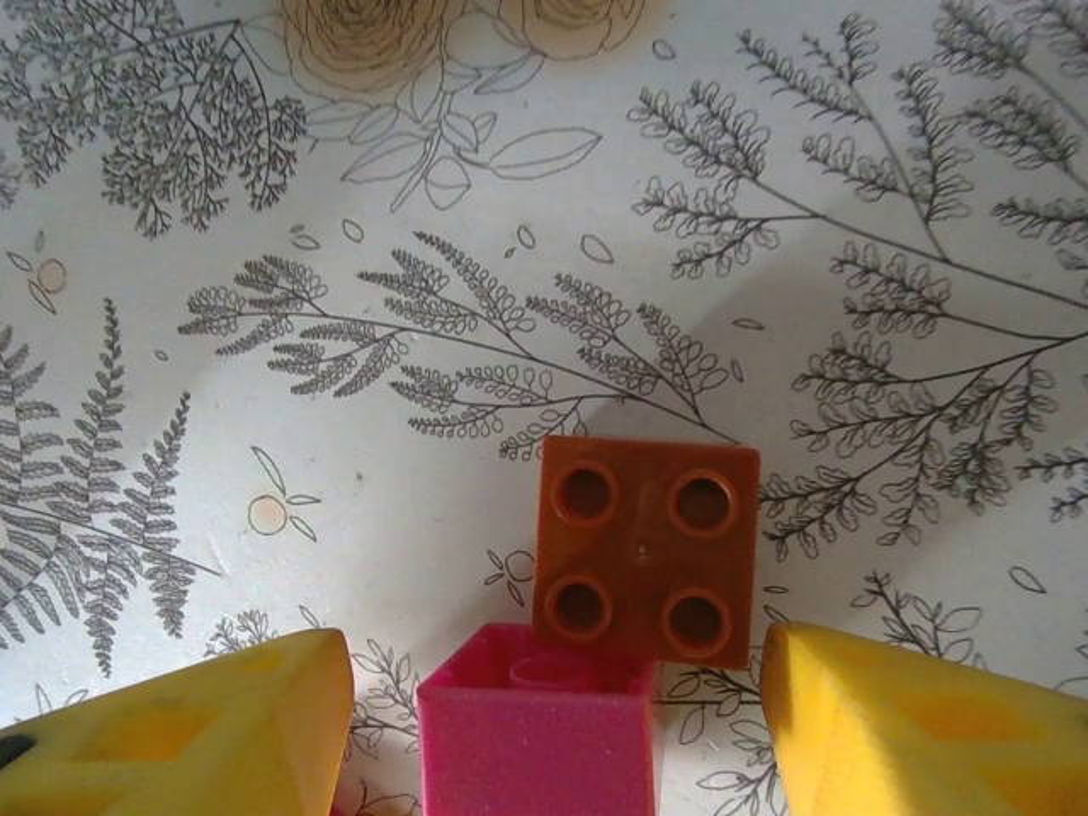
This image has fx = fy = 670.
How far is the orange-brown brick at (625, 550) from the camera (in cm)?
9.5
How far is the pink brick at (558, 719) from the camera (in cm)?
9.0
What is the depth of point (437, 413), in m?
0.123
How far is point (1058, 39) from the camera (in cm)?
10.3
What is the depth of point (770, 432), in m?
0.111
